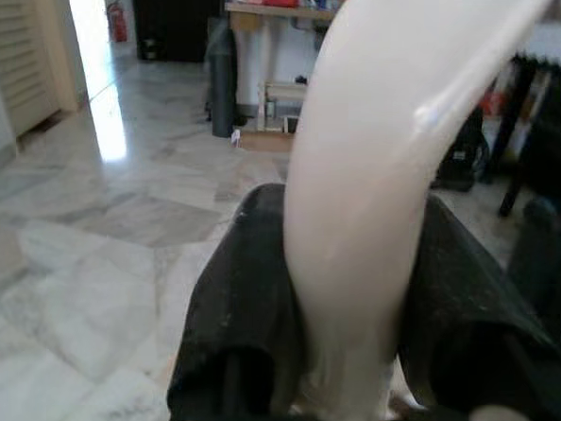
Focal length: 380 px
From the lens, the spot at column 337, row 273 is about 58 millimetres away.
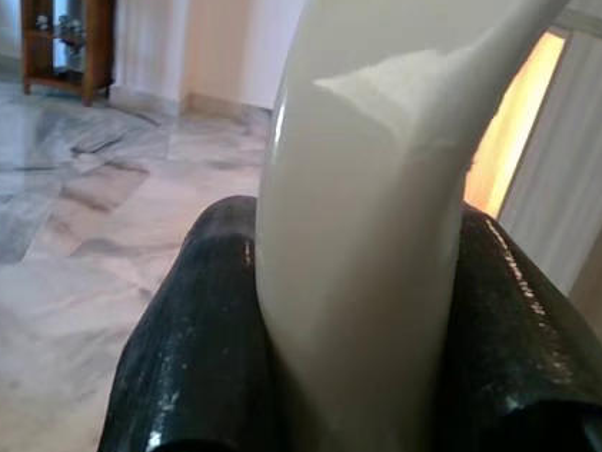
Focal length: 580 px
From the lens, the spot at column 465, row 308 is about 63 millimetres away.
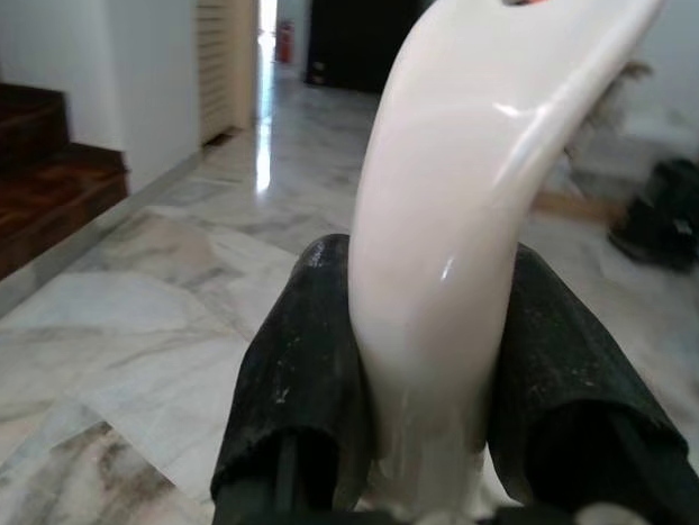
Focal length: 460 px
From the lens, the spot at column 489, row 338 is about 58 millimetres away.
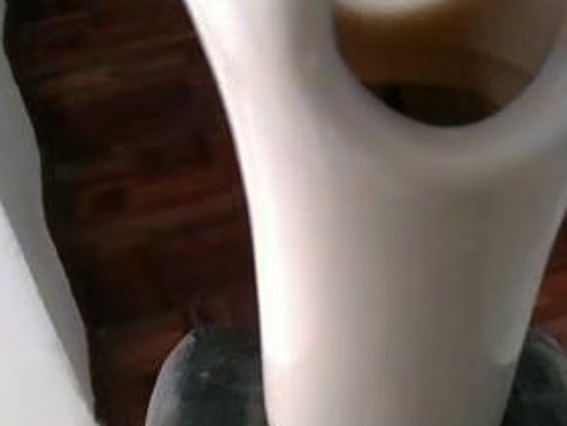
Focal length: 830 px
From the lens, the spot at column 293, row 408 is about 66 millimetres away.
